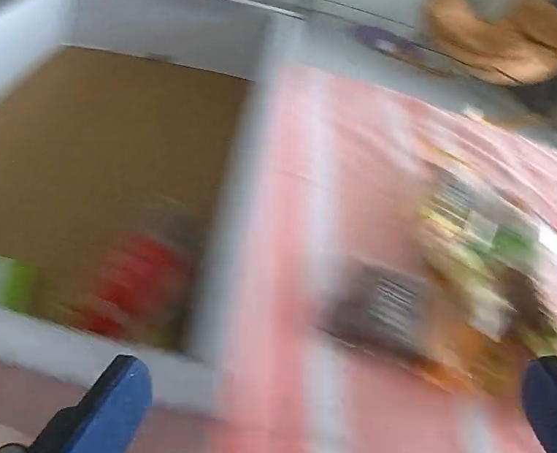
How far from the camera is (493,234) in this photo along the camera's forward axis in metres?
0.401

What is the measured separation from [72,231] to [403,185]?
1.103 feet

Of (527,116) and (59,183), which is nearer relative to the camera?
(59,183)

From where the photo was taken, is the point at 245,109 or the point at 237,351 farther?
the point at 245,109

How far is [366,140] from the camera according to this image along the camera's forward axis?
52.6 cm

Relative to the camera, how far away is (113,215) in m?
0.336

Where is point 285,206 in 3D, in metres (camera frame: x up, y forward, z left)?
(0.018, 0.403, -0.006)

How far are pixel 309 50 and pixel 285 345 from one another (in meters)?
2.065

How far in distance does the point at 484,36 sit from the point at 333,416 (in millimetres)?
2179

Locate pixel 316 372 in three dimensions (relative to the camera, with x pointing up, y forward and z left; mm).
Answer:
(-97, 289, -24)

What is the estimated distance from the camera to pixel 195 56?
536mm

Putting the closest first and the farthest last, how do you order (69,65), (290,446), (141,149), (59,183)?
(290,446) → (59,183) → (141,149) → (69,65)

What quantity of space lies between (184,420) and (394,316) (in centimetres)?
19.6

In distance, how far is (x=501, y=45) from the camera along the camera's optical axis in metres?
1.777

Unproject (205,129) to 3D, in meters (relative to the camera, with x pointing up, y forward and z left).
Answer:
(0.098, 0.448, 0.075)

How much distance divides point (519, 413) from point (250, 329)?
0.710ft

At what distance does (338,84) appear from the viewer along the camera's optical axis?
62.2 centimetres

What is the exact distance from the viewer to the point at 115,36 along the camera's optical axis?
51.7cm

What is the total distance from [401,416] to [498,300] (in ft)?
0.415

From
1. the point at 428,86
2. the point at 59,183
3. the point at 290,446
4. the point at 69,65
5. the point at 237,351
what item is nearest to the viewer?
the point at 290,446

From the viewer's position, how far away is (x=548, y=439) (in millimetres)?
83

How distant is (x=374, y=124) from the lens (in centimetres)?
56.3
